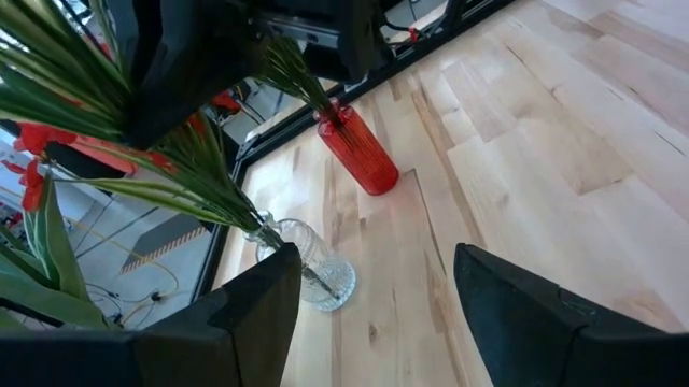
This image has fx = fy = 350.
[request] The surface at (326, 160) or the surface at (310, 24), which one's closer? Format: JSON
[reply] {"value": "surface at (310, 24)"}
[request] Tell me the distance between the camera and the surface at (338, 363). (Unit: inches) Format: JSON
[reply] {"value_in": 13.0}
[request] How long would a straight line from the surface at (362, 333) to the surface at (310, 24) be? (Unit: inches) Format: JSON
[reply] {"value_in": 11.0}
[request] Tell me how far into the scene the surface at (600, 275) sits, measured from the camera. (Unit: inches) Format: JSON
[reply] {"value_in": 10.0}
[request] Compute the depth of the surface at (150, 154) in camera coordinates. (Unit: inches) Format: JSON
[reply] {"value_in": 8.6}
